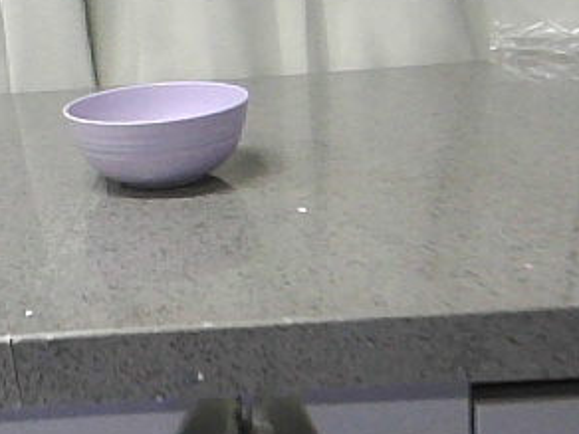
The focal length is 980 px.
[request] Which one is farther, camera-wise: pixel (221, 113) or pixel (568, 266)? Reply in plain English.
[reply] Pixel (221, 113) is further away.
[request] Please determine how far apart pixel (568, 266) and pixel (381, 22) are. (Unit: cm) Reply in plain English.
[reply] Somewhere around 61.4 centimeters.
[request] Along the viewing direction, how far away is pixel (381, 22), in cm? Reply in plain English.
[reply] 108.4 centimeters or so.
